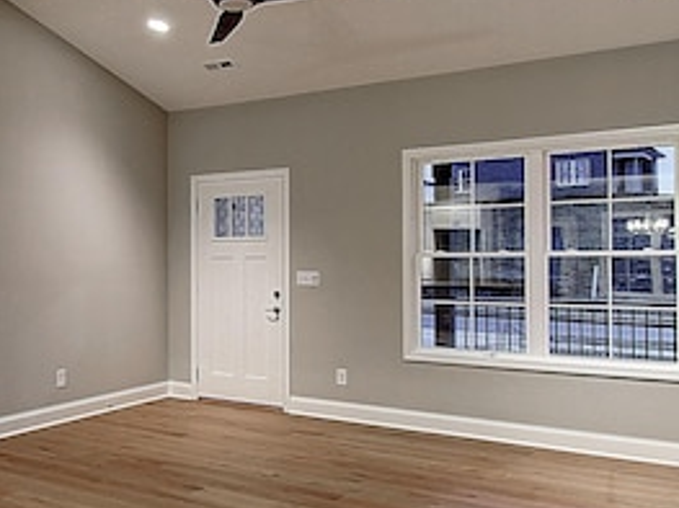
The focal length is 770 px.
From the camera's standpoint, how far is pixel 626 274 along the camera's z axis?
5728 millimetres

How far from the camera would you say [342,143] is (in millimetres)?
6552

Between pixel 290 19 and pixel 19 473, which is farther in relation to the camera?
pixel 290 19

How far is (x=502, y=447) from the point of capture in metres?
5.75

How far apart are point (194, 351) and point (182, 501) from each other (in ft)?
10.0

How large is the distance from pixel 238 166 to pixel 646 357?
3.59 m

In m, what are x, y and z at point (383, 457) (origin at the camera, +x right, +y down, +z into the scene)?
(0.26, 1.38, 5.34)

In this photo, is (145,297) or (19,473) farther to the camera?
(145,297)

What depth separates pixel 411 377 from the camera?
6.24 m

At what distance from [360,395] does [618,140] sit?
8.82 feet

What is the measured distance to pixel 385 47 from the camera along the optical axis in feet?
19.2

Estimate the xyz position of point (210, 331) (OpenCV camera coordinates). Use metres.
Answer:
(-1.24, 0.73, 7.17)

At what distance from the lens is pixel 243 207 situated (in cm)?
709

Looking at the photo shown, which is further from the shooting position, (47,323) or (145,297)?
(145,297)

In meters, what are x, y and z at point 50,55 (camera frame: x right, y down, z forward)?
(-2.34, -1.61, 5.94)

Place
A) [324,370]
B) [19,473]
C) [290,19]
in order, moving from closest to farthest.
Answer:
[19,473], [290,19], [324,370]

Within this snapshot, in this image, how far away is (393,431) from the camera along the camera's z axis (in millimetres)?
6104

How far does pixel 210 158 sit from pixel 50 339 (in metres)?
2.31

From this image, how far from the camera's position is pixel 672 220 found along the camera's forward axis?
18.4ft

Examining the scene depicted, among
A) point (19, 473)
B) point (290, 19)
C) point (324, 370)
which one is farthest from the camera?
point (324, 370)

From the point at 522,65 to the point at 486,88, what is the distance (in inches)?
11.4

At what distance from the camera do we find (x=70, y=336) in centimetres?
610

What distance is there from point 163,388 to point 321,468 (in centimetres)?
272
